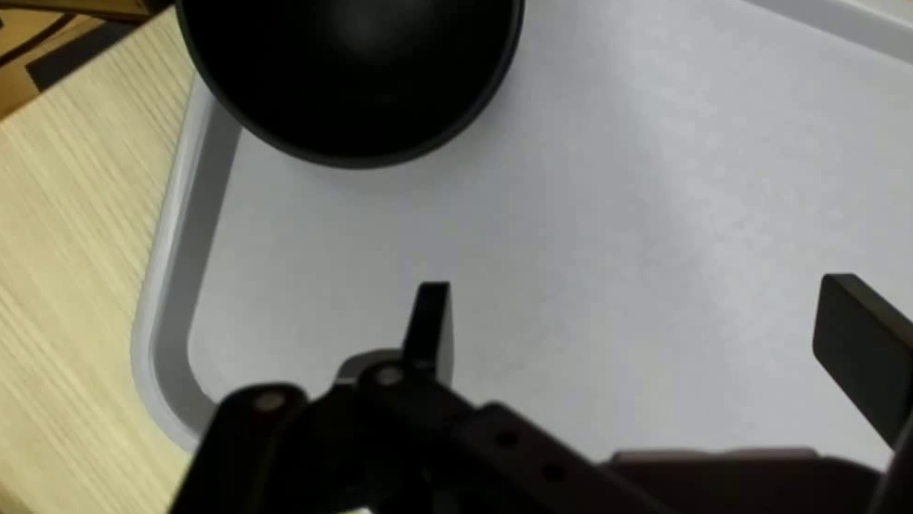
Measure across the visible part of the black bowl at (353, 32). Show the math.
Physical size ≈ 11.7 cm
Edge pixels: (183, 35), (517, 35)
Size in the image = 517 - 183 = 334 px
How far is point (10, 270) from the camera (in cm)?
33.0
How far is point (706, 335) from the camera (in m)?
0.33
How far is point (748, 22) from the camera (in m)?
0.29
